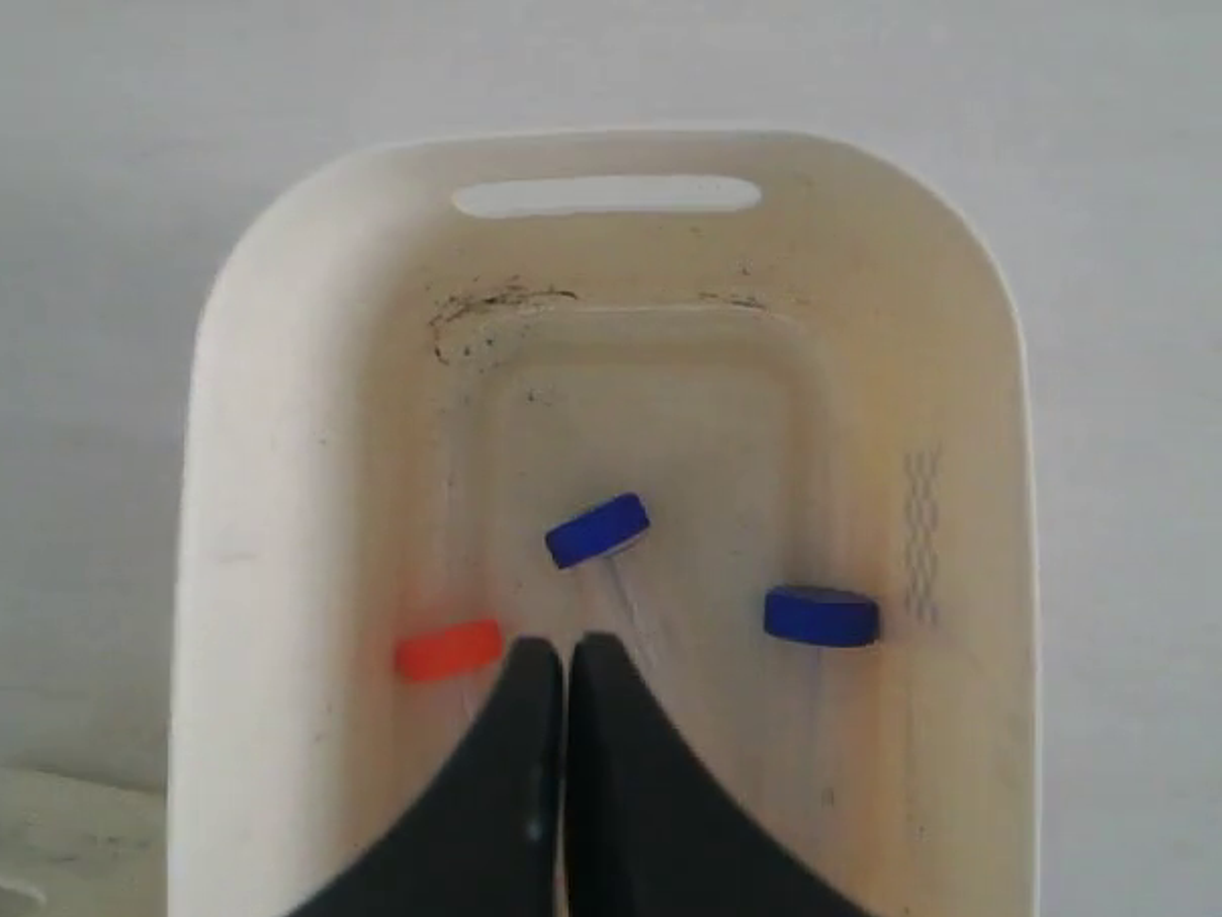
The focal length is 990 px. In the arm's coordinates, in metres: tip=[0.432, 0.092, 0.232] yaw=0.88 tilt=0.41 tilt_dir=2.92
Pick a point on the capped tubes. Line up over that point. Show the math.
Capped tubes: pixel (597, 531)
Going straight down, the gripper lands at: (685, 542)
Offset right in the picture ≈ -0.026 m
Offset up in the picture ≈ 0.005 m
Picture right, in the arm's axes = (cos(yaw), sin(yaw)) = (cos(0.88), sin(0.88)) = (0.637, 0.771)
Picture up, in the arm's axes = (-sin(yaw), cos(yaw)) = (-0.771, 0.637)
Move = offset right × picture right + offset up × picture up = -0.026 × (0.637, 0.771) + 0.005 × (-0.771, 0.637) = (-0.020, -0.017) m
Goal = tip + move = (0.432, 0.092) + (-0.020, -0.017) = (0.412, 0.075) m
Length of the move = √((-0.020)² + (-0.017)²) = 0.026 m
Lined up to begin with (within 0.02 m)? 0.026 ≥ 0.02, so no
